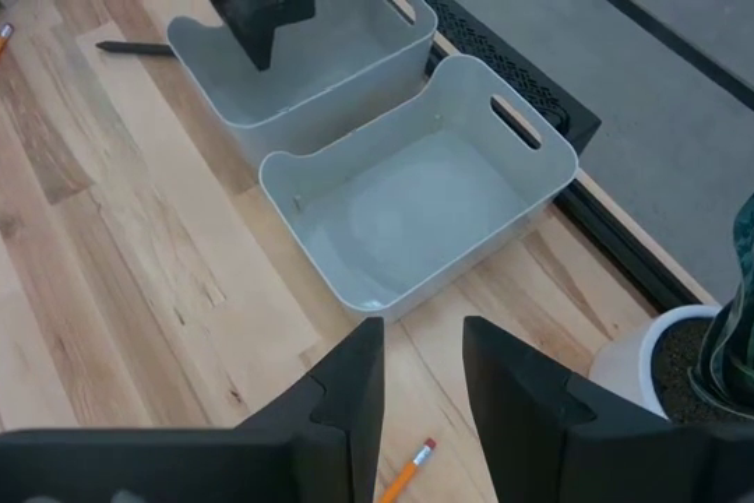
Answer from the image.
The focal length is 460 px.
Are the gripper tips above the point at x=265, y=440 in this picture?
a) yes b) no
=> a)
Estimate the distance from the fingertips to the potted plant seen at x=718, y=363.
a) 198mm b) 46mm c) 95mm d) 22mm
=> a)
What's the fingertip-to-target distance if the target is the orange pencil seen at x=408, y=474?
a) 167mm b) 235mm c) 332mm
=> b)
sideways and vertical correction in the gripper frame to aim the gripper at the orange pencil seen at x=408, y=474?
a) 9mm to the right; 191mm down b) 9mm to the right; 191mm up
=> a)
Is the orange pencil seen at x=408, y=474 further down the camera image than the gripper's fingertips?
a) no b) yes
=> b)
